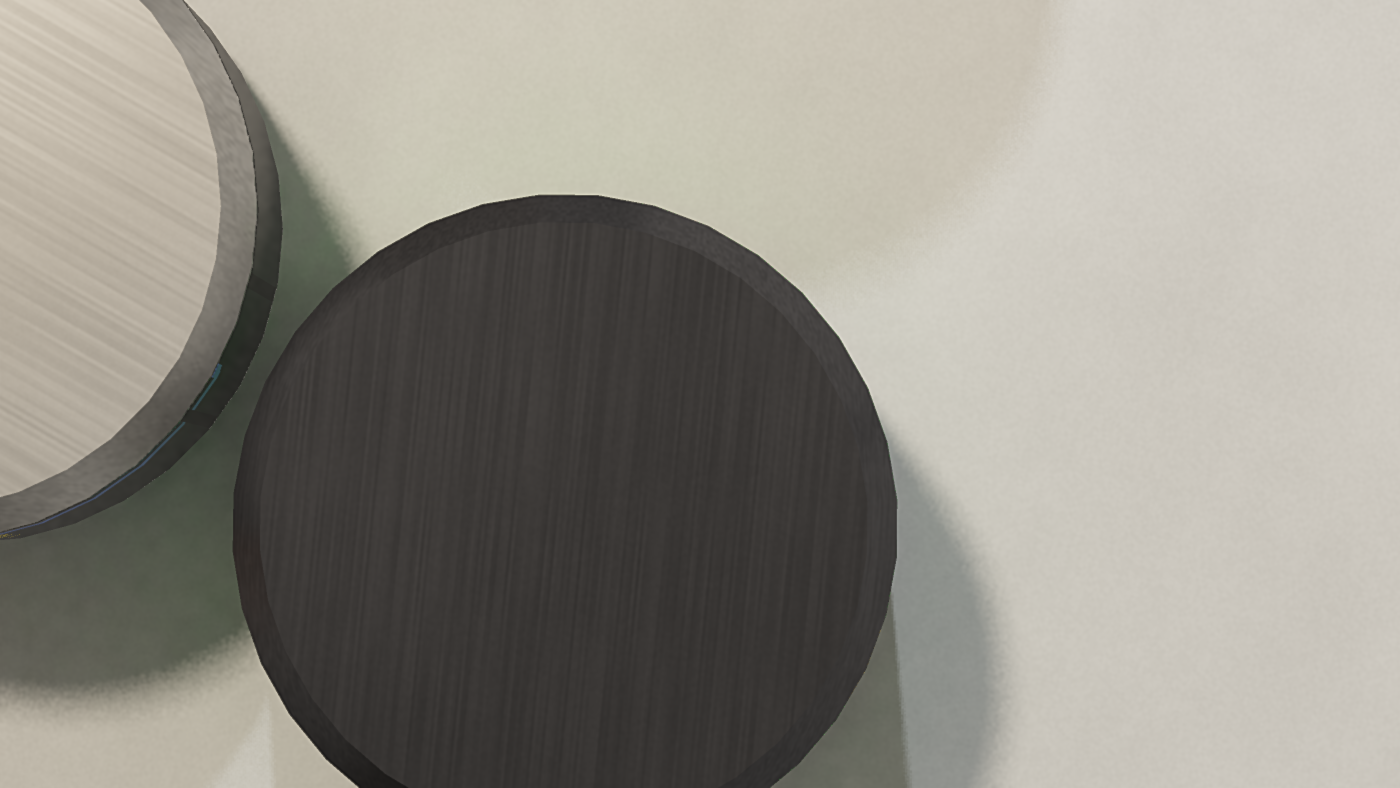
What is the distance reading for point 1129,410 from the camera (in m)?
0.450

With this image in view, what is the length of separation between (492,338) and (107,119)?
0.184 feet

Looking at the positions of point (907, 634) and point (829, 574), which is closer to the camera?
point (829, 574)

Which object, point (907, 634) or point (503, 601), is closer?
point (503, 601)

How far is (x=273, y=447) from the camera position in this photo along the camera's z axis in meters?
0.415

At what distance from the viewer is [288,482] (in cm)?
41.5

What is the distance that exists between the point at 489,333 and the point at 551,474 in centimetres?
2.0

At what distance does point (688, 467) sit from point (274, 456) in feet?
0.172

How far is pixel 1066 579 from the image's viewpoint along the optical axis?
44.9cm

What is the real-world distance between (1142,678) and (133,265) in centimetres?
14.7

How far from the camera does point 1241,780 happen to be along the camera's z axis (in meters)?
0.448

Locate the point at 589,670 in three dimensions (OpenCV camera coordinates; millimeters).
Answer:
(-14, 35, 414)

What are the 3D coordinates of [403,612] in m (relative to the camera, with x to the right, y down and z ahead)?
(-0.037, 0.028, 0.414)

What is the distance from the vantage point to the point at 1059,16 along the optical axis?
45.3 cm

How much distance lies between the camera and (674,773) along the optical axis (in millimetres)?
413

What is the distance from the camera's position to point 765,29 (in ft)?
1.485
